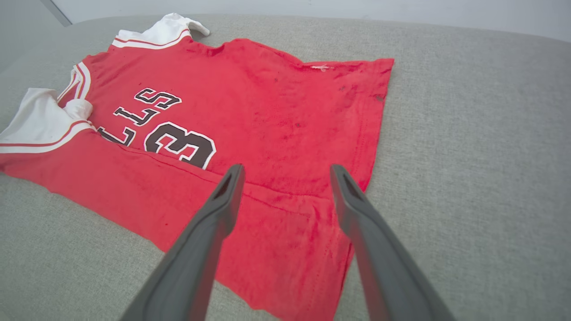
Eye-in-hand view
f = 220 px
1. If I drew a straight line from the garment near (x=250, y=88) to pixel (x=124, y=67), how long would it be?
approx. 21.4 cm
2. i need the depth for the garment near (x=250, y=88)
approx. 24.8 cm
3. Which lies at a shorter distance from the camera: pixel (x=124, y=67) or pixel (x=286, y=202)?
pixel (x=286, y=202)
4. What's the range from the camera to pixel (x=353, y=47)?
approx. 27.9 cm
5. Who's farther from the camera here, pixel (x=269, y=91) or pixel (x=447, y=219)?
pixel (x=269, y=91)
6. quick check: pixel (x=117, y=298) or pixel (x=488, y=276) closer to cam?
pixel (x=488, y=276)
